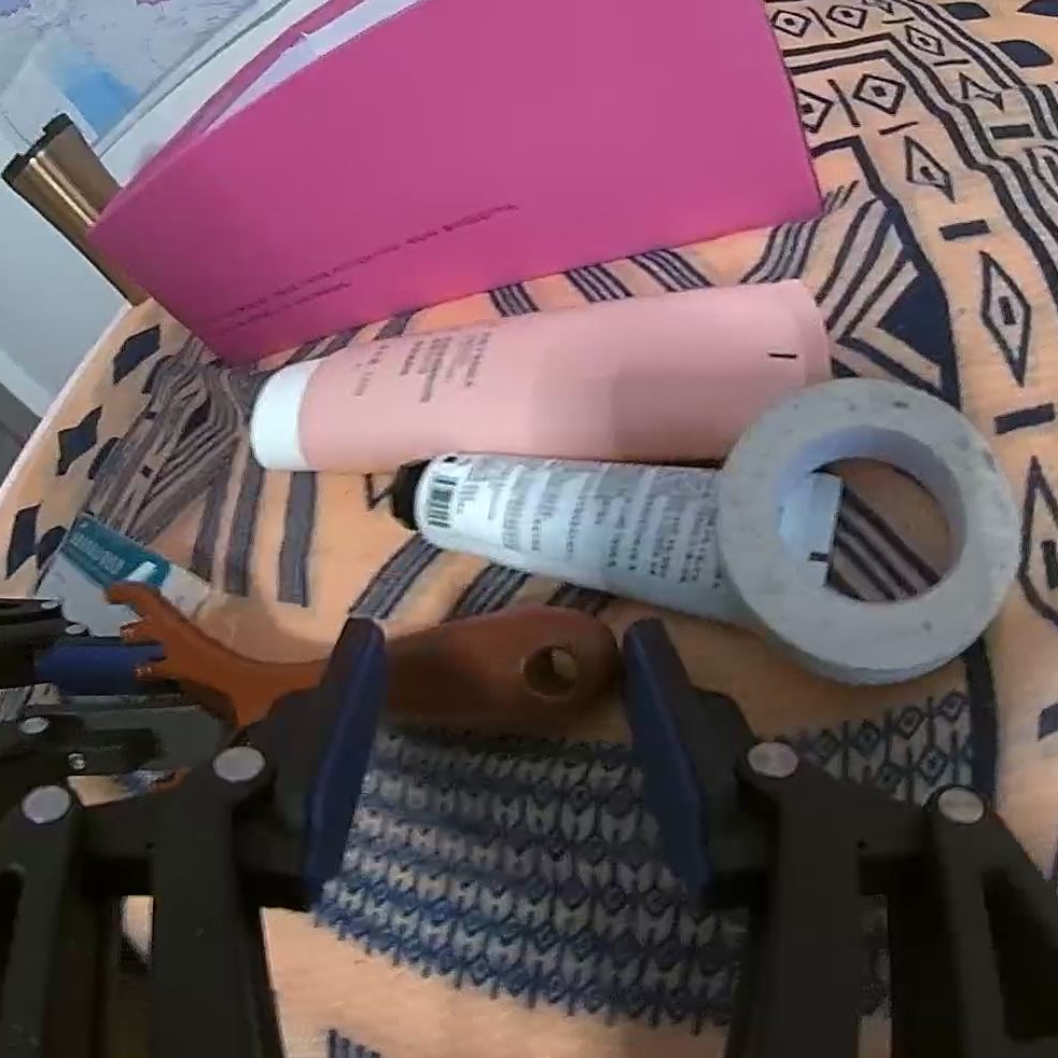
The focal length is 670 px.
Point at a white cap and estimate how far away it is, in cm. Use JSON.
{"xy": [276, 448], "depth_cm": 20.2}
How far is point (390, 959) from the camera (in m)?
0.11
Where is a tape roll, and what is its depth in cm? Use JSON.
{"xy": [850, 419], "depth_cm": 11.5}
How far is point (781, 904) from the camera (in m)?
0.05
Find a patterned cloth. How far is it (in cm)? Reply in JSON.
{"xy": [521, 998], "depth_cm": 9.3}
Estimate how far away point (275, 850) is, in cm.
6.4
